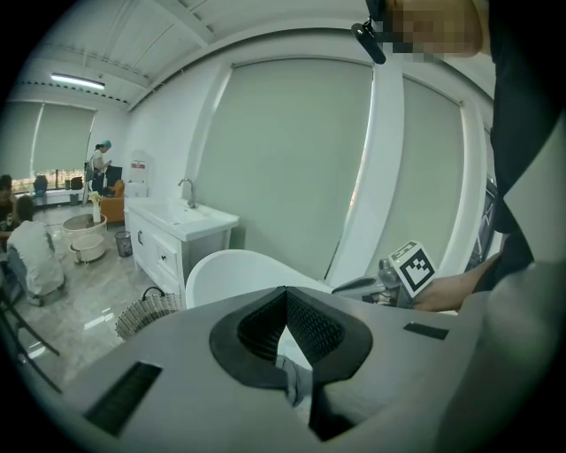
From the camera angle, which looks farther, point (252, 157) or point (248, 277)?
point (252, 157)

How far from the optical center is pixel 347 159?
0.93 m

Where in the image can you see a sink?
(177, 221)

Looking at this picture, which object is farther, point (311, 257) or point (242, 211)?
point (242, 211)

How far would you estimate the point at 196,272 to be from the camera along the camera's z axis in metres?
0.53

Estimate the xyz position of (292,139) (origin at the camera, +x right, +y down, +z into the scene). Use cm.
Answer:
(6.2, -71.8, 102.3)

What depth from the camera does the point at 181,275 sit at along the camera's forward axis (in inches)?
26.40

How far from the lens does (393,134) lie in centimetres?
65.8

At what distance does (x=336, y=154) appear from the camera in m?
0.95

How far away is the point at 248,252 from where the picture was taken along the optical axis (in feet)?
3.00

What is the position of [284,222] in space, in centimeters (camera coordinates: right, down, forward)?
(-0.5, -1.2, 113.2)

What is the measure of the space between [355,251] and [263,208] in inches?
31.83

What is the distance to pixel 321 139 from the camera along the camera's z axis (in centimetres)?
96.2

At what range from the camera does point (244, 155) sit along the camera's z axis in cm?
115.5

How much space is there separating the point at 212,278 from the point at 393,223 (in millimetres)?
1295

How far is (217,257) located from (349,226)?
0.88 metres

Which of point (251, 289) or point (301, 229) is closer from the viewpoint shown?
point (251, 289)

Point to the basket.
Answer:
[146,311]

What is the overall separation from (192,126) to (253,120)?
71.9 cm
